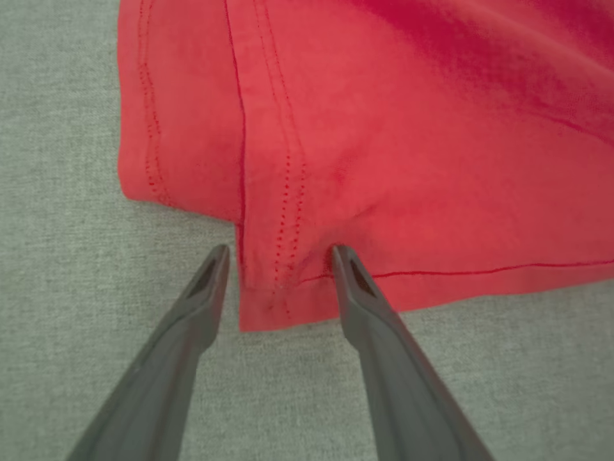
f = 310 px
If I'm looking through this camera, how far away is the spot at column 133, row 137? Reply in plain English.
Relative to the camera, the spot at column 133, row 137 sits at a depth of 4.2 inches.

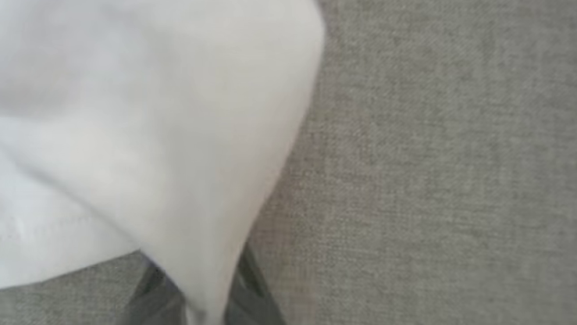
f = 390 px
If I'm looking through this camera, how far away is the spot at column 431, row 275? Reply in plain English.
Relative to the camera, the spot at column 431, row 275 sits at a depth of 3.9 inches.

